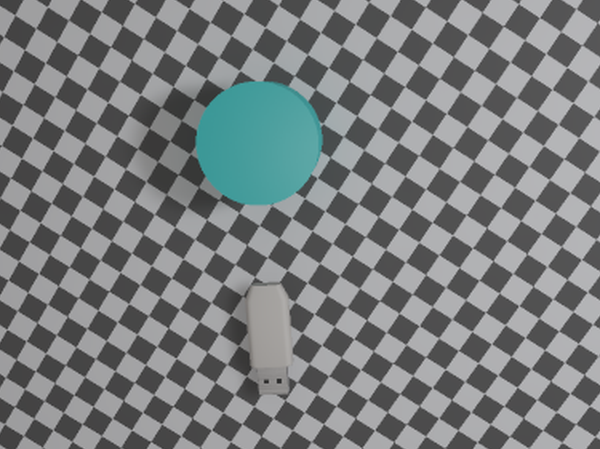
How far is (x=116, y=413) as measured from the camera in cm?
37.6

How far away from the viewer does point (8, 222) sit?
0.37m

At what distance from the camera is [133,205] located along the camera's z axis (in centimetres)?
36.2

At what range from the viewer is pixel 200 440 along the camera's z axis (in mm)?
375

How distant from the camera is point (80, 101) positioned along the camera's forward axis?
1.170 feet

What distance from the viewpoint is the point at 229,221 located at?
1.181ft

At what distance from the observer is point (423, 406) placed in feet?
1.20

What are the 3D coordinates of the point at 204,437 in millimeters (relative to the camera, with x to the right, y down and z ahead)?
(-40, 89, 375)

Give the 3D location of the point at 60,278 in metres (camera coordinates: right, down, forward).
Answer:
(-0.097, 0.022, 0.369)

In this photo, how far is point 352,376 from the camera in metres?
0.37
